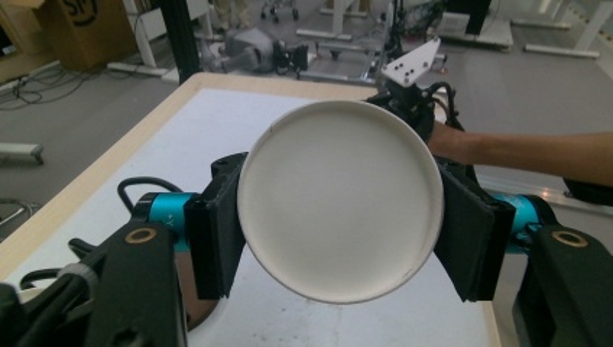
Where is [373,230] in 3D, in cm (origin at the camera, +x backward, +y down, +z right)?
(-8.4, 1.5, 1.8)

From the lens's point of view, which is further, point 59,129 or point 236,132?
point 59,129

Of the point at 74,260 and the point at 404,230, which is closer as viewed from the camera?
the point at 404,230

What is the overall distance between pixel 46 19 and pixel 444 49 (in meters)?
2.895

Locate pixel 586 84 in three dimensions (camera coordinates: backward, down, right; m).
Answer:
(-2.174, -0.620, 1.951)

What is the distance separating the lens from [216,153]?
19.88 inches

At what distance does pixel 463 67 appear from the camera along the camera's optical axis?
2.388 m

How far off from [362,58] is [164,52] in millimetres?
1494

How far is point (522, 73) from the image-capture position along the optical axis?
7.605 ft

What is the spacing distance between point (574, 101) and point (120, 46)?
312.1 centimetres

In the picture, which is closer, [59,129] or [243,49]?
[59,129]

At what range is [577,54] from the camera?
2.528m

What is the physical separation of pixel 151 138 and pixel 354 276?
0.548 metres

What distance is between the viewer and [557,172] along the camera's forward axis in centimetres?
42.0

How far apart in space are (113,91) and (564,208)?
2423 mm

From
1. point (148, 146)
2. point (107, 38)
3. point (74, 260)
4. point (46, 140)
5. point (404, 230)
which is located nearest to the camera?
point (404, 230)

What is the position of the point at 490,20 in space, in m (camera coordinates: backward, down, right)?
(-3.056, -1.498, 1.808)

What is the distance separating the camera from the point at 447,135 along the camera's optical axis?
423mm

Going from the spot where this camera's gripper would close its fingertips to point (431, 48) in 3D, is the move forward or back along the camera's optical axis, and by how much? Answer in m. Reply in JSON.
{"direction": "forward", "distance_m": 0.272}

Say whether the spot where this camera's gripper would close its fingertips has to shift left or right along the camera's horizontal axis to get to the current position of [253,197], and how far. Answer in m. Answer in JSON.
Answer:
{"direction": "left", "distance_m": 0.024}

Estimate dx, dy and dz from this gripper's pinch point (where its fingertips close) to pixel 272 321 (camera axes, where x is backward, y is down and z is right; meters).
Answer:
(-0.193, 0.138, -0.043)

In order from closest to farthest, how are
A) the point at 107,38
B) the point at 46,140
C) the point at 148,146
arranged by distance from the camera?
the point at 148,146 < the point at 46,140 < the point at 107,38

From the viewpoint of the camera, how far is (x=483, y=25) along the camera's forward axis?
9.634ft

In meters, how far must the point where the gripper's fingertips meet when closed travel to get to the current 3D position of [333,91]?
0.600

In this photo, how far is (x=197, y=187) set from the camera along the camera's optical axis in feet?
1.467

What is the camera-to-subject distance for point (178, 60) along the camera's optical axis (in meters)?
1.371

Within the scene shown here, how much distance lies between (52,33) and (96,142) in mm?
1057
